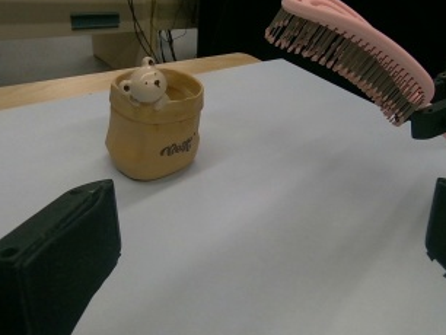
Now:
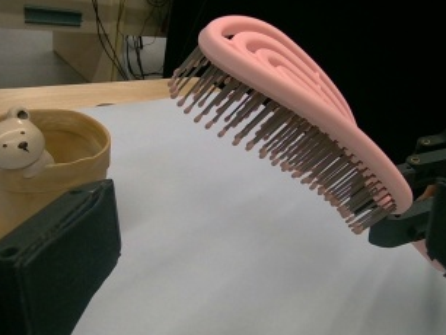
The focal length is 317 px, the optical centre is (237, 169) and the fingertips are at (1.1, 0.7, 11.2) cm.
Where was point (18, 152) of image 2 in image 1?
[154, 88]
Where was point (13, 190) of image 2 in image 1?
[146, 121]
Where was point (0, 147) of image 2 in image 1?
[143, 85]
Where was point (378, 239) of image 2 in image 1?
[419, 133]
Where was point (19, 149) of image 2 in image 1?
[155, 85]
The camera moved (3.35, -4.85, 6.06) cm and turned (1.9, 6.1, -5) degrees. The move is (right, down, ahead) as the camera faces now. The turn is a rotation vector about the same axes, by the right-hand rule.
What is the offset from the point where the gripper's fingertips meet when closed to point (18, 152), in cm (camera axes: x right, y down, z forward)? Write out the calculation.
Match in image 1: (154, 88)
Lens distortion: small
With the camera's turn undone = (154, 88) rotated by (-1.9, -6.1, 5) degrees = (125, 88)
Shift in x = 125 − 18 = 107 px
Pixels from centre = 125 − 237 = -112 px
Depth = (focal length × move right − pixels from centre × move ahead) ÷ shift = (317 × 3.35 − (-112) × 6.06) ÷ 107 = (1061.95 − (-678.72)) ÷ 107 = 1740.67 ÷ 107 = 16.3 cm
Right of the camera = (x − centre x) × depth ÷ focal length = (18 − 237) × 16.3 ÷ 317 = -11.3 cm
Down from the camera = (y − centre y) × depth ÷ focal length = (152 − 169) × 16.3 ÷ 317 = -0.9 cm
Offset = (right, down, depth) − fingertips = (-11.3, -0.9, 16.3) − (1.1, 0.7, 11.2) = (-12.4, -1.6, 5.1) cm
If I closed now, would that point be between the fingertips? no
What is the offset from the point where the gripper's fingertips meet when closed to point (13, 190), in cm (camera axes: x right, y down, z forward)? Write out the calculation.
Match in image 1: (146, 121)
Lens distortion: small
With the camera's turn undone = (146, 121) rotated by (-1.9, -6.1, 5) degrees = (113, 121)
Shift in x = 113 − 13 = 100 px
Pixels from centre = 113 − 237 = -124 px
Depth = (focal length × move right − pixels from centre × move ahead) ÷ shift = (317 × 3.35 − (-124) × 6.06) ÷ 100 = (1061.95 − (-751.44)) ÷ 100 = 1813.39 ÷ 100 = 18.1 cm
Right of the camera ≈ -13.0 cm
Down from the camera ≈ 1.2 cm
Offset = (right, down, depth) − fingertips = (-13.0, 1.2, 18.1) − (1.1, 0.7, 11.2) = (-14.1, 0.5, 6.9) cm
If I closed now, would that point be between the fingertips? no
